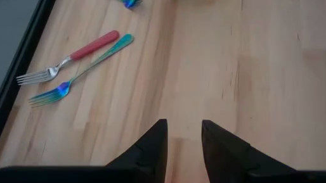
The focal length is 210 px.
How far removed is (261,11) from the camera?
0.34 m

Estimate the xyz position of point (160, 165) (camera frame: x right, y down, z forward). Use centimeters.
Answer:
(-0.1, 2.5, 6.8)

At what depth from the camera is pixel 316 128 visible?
261 mm

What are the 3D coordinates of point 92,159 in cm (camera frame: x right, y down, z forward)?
(-10.6, 10.2, 31.1)

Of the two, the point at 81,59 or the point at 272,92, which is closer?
the point at 272,92

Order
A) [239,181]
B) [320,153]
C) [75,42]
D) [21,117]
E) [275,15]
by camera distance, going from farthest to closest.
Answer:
[75,42]
[21,117]
[275,15]
[320,153]
[239,181]

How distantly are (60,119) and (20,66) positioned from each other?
0.459ft

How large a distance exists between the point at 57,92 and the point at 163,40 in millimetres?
205

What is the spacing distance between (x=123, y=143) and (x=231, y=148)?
25.8 centimetres

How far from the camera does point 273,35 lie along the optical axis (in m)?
0.32

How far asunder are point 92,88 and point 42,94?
91 millimetres

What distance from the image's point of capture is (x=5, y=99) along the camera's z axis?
1.205 ft

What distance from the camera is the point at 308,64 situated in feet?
0.96

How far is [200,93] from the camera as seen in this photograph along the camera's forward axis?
0.31 metres

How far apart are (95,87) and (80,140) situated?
9.0cm

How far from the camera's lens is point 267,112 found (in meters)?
0.28

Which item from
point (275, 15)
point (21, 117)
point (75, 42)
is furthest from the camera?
point (75, 42)

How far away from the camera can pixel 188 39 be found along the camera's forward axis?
1.150 ft

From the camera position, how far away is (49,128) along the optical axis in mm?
345

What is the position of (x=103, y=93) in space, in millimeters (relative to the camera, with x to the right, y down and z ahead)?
(-99, 3, 348)

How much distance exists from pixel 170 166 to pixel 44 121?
0.23 m

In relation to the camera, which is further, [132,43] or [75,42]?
[75,42]
